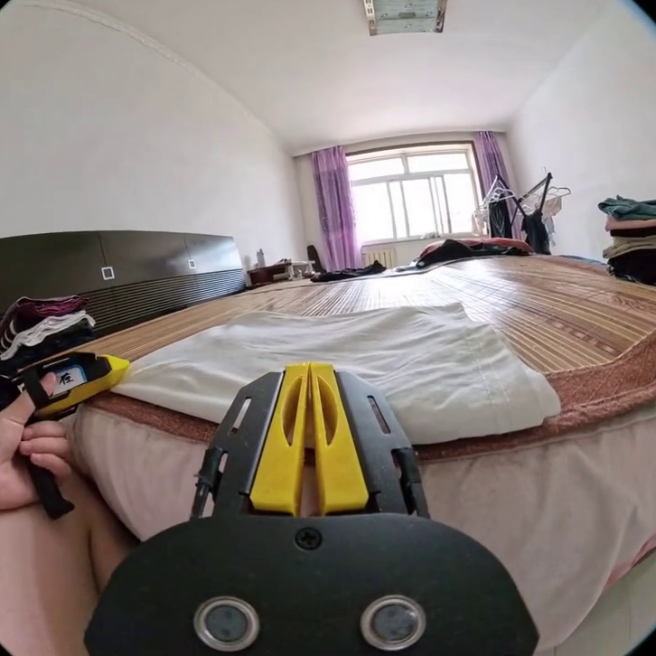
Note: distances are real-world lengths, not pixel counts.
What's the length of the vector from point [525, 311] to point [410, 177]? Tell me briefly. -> roughly 5.01 m
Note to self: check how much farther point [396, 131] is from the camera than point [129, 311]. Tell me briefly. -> 2.34 m more distance.
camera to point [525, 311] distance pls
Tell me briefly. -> I'd say 0.35 m.
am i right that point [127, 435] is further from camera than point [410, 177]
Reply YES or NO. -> NO.
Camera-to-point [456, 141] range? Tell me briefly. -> Roughly 3.67 m from the viewpoint.
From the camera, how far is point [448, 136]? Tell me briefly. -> 3.68 m from the camera.
